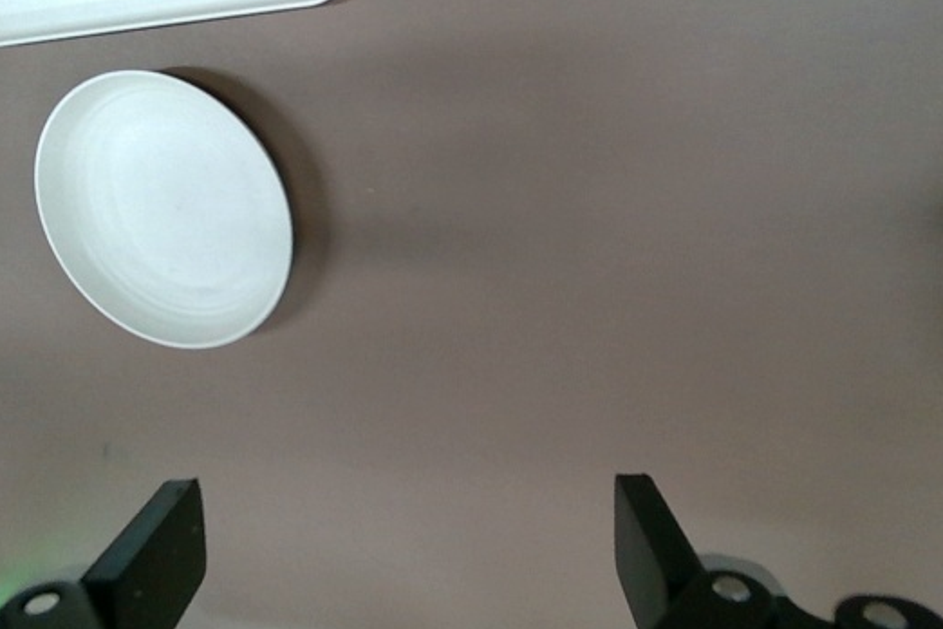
Prompt: fingertips to the plate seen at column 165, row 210, forward component along the tool axis only?
Response: 344 millimetres

Prompt: Homework: in the wrist camera image, how far above or below the gripper axis is the plate?
Response: up: 37 millimetres

Prompt: What lateral offset separates the plate from the gripper's fingertips?
Response: left: 194 millimetres

